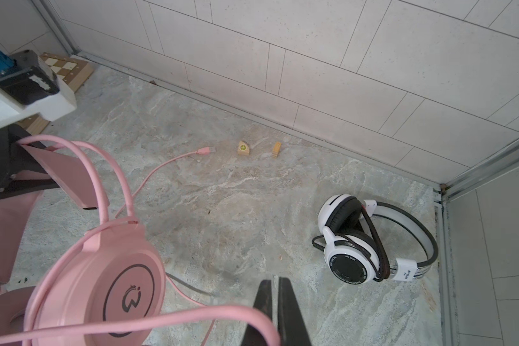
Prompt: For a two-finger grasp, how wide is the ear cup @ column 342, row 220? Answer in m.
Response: Roughly 0.076 meters.

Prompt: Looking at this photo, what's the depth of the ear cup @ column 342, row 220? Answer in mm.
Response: Close to 404 millimeters.

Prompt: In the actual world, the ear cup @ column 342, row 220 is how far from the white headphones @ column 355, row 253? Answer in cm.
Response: That's roughly 5.7 centimeters.

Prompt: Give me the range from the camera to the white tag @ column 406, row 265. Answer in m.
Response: The white tag @ column 406, row 265 sits about 0.374 meters away.

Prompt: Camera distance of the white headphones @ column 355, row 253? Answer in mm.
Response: That's 375 millimeters.

